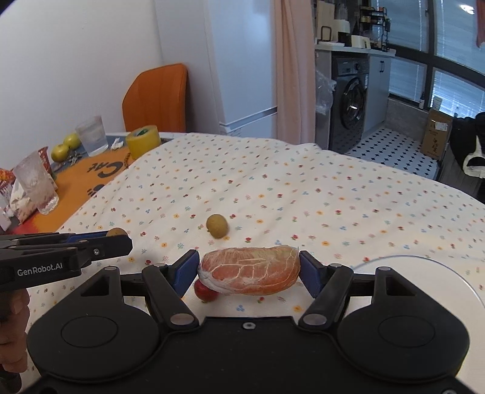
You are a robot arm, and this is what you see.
Someone behind the camera is looking at the peeled pink pomelo segment. Which way should they turn their head to see the yellow tape roll, right or left?
Answer: left
Reading the image line by line, starting at the top like a page of text, which of the yellow tape roll or the peeled pink pomelo segment comes later?
Answer: the peeled pink pomelo segment
If I exchange the positions of the yellow tape roll and the peeled pink pomelo segment, which way does the peeled pink pomelo segment travel in this photo, right or left?
Answer: left
